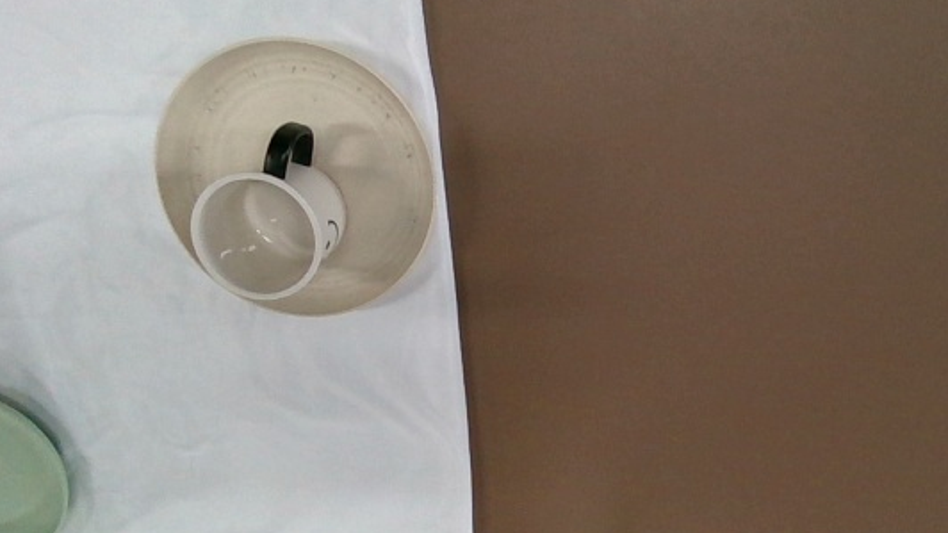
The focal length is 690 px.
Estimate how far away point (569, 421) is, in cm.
65.7
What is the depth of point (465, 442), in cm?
66.0
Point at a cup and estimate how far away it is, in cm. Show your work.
Pixel: (264, 229)
Opposite edges: (211, 273), (328, 177)
Size in the image = √((328 - 211)² + (273 - 177)²) = 151 px
Real size ≈ 11.6 cm
Distance = focal length · real size / size in the image = 690 · 11.6 / 151 = 53.0 cm
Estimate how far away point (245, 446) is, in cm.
65.7
